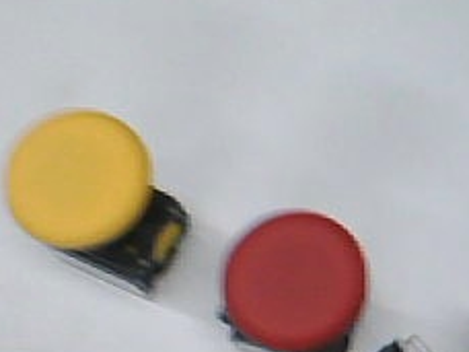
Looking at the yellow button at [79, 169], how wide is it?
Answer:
Around 37 mm.
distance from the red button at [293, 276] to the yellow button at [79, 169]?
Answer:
Around 63 mm.
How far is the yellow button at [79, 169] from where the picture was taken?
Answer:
Around 265 mm.
